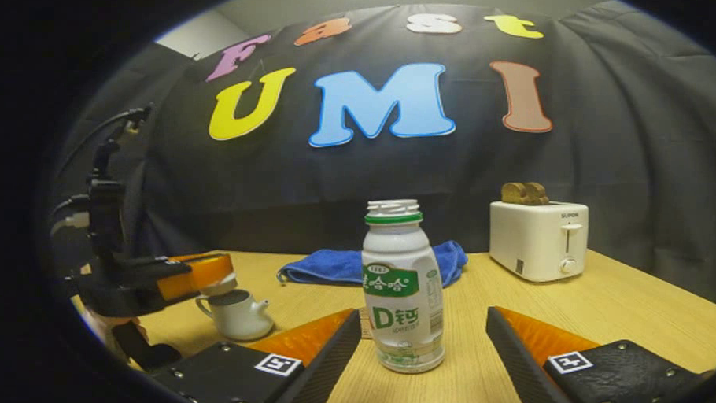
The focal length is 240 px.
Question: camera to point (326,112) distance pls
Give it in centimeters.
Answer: Estimated at 59.1 cm.

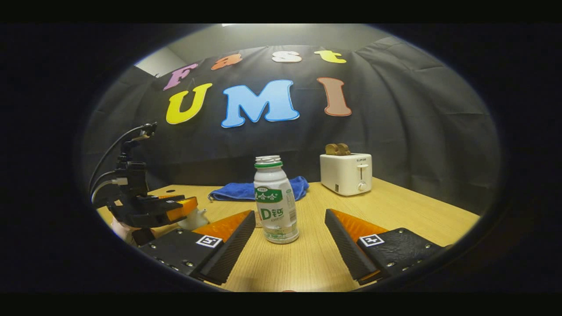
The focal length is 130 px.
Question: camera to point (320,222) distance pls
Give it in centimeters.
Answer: Estimated at 26.7 cm.

